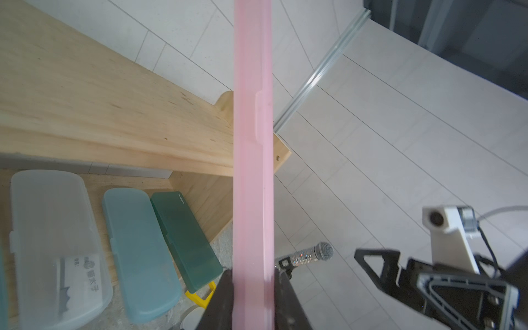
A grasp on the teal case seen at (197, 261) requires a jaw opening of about 70 mm.
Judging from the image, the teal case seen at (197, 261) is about 194 mm long.
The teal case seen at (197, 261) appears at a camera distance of 334 mm.
